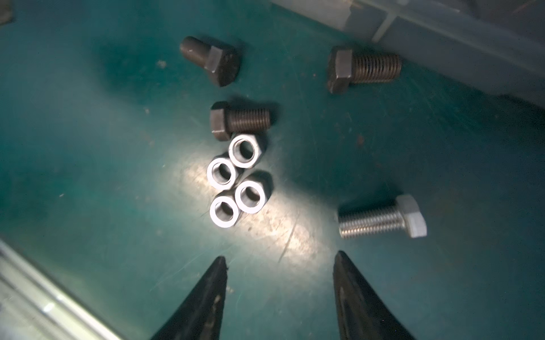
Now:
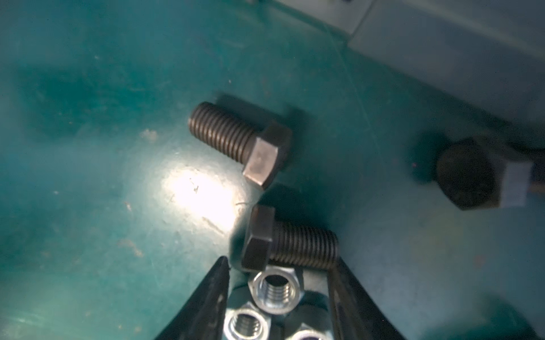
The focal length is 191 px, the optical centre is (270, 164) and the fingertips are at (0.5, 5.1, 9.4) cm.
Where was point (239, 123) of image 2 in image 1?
[205, 44]
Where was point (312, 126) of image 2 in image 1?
[252, 52]
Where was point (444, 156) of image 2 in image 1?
[327, 65]
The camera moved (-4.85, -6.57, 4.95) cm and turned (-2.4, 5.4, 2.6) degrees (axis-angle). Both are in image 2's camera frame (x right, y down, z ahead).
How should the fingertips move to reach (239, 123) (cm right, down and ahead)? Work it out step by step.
In image 1: (205, 44)
Lens distortion: small, but non-square pixels can throw off triangulation
Depth: about 7.6 cm
Right of the camera = (x - centre x) * depth / focal length = (239 - 270) * 7.6 / 191 = -1.2 cm
Down from the camera = (y - centre y) * depth / focal length = (123 - 164) * 7.6 / 191 = -1.6 cm
From the fingertips = (right, down, depth) - fingertips = (-1.2, -1.6, 7.6) - (0.5, 5.1, 9.4) = (-1.7, -6.7, -1.8) cm
Between the fingers? no
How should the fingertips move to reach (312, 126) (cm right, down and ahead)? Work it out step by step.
In image 1: (252, 52)
Lens distortion: small, but non-square pixels can throw off triangulation
Depth: about 8.6 cm
Right of the camera = (x - centre x) * depth / focal length = (312 - 270) * 8.6 / 191 = 1.9 cm
Down from the camera = (y - centre y) * depth / focal length = (126 - 164) * 8.6 / 191 = -1.7 cm
From the fingertips = (right, down, depth) - fingertips = (1.9, -1.7, 8.6) - (0.5, 5.1, 9.4) = (1.4, -6.8, -0.8) cm
Between the fingers? no
